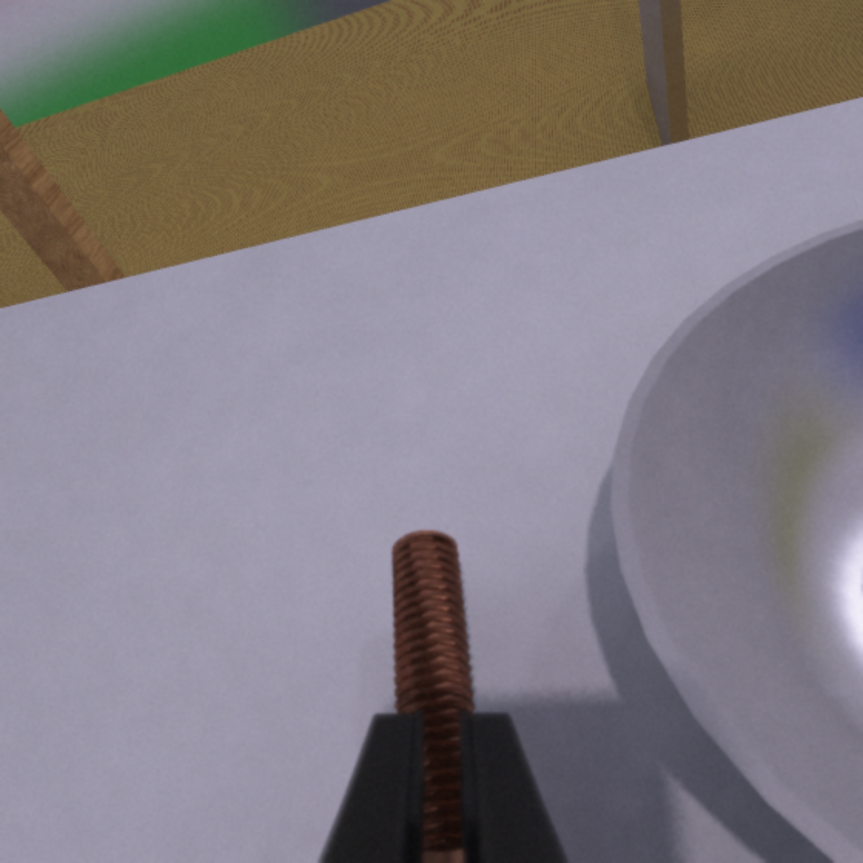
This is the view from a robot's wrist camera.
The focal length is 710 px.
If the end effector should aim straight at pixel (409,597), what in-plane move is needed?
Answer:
left by 0.7 cm, up by 0.5 cm
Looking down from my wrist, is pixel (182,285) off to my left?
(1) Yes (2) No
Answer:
1
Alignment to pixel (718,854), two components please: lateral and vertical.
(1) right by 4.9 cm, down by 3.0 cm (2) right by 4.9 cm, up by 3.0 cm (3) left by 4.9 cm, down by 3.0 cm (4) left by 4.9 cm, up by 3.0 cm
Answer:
1
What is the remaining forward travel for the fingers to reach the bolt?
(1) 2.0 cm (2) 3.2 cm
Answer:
2
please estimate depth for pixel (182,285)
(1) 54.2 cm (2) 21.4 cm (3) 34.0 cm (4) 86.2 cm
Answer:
3
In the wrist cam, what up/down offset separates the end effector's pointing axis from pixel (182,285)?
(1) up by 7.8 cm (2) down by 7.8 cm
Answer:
1
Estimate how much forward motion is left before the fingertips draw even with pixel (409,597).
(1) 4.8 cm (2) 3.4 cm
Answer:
1
